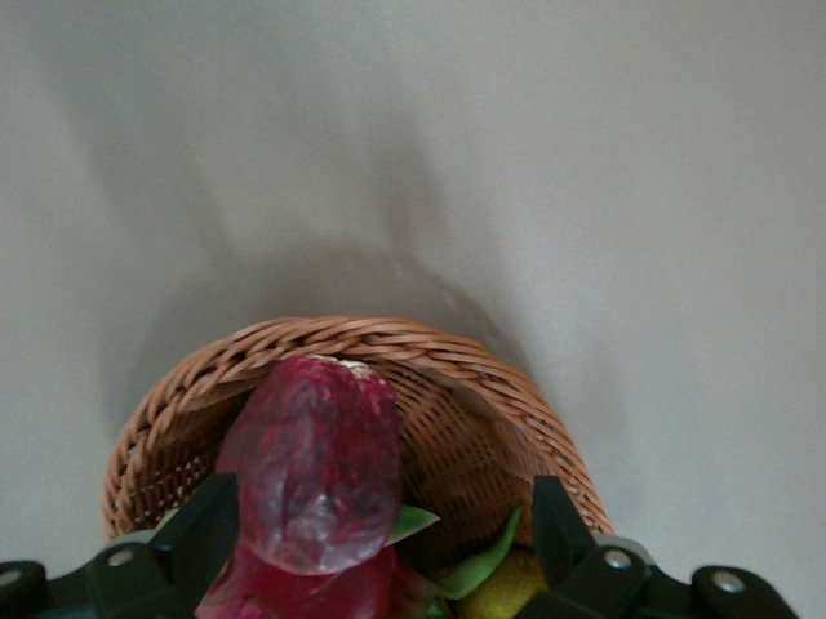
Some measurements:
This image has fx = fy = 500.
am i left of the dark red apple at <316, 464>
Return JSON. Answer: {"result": false}
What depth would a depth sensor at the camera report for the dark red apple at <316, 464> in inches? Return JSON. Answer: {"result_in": 7.3}
